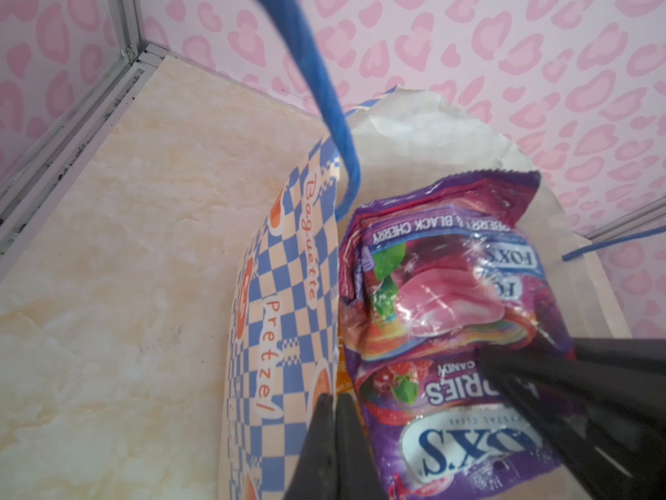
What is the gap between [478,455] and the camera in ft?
0.462

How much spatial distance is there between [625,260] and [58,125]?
1249 millimetres

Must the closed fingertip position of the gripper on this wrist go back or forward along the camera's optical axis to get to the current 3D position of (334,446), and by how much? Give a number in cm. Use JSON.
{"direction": "back", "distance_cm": 2.1}

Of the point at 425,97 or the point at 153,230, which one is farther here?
the point at 153,230

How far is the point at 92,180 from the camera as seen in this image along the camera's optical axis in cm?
34.9

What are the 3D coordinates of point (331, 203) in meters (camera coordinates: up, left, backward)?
(0.016, 0.000, -0.105)

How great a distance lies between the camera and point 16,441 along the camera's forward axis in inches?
9.27

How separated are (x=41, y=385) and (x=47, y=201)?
0.656ft

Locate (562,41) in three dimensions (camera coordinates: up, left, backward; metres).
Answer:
(0.319, -0.378, -0.457)

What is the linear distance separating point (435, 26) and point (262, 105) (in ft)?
1.046

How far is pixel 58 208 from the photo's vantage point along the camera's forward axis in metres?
0.321

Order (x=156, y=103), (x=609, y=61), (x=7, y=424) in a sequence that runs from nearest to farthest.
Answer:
(x=7, y=424) < (x=156, y=103) < (x=609, y=61)

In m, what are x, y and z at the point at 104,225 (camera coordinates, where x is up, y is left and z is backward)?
(0.028, 0.271, -0.333)

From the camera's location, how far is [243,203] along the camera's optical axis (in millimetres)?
416

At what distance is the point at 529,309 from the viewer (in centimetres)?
12.0

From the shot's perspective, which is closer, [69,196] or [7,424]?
[7,424]

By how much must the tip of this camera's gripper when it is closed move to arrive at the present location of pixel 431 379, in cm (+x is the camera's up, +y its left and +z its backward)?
(-1.3, -5.2, -5.2)

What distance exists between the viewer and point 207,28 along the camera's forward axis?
0.485 metres

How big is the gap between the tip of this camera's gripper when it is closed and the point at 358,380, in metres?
0.072

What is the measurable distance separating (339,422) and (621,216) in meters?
1.028

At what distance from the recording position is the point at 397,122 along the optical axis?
0.194 meters

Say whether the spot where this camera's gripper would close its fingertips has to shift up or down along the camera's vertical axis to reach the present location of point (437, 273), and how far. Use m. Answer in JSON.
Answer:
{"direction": "up", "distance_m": 0.040}

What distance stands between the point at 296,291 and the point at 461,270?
7.7cm

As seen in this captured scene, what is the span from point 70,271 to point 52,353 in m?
0.079

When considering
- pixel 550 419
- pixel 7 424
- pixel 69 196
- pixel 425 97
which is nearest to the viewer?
pixel 550 419

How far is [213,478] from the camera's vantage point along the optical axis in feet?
0.892
